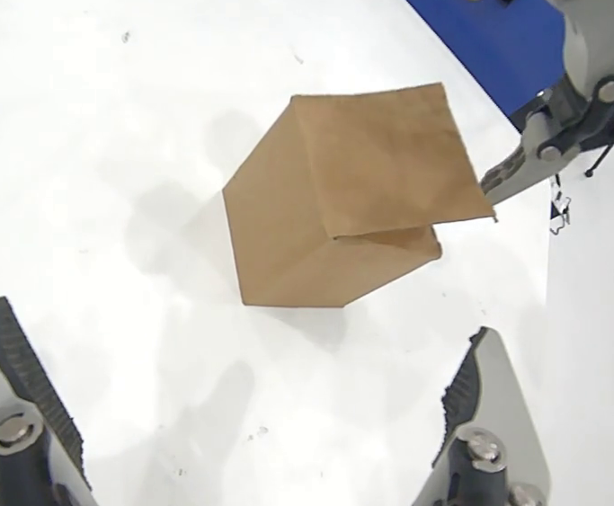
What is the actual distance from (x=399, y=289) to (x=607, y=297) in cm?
306.1

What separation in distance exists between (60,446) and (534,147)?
0.727 feet

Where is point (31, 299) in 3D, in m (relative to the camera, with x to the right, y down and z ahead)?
(-0.123, 0.020, 0.177)

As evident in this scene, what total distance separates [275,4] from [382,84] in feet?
0.434

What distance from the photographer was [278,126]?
229 mm

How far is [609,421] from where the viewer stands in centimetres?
218.5

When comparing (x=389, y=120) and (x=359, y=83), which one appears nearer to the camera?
(x=389, y=120)

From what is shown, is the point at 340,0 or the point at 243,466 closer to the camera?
the point at 243,466

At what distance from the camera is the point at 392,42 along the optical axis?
536mm

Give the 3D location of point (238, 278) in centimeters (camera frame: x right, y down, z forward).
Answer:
(-4.0, 1.5, 25.3)

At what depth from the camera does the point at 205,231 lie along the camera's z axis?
0.836 feet

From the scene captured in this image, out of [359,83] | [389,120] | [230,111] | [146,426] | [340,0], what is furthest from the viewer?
[340,0]

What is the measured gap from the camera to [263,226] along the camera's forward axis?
0.768ft

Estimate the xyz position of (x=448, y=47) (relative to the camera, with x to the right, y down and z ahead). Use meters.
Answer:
(0.202, -0.295, 0.684)

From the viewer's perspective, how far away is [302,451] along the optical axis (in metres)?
0.227

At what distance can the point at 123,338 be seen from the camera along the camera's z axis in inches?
7.69

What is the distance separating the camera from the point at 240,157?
0.987ft

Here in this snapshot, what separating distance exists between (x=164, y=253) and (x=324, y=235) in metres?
0.093

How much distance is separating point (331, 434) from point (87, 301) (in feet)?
0.505

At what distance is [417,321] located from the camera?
34.0cm

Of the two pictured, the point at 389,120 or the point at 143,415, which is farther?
the point at 389,120

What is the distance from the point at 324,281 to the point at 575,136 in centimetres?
12.9

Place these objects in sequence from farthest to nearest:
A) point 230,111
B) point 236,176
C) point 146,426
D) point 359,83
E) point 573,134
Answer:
1. point 359,83
2. point 230,111
3. point 236,176
4. point 573,134
5. point 146,426
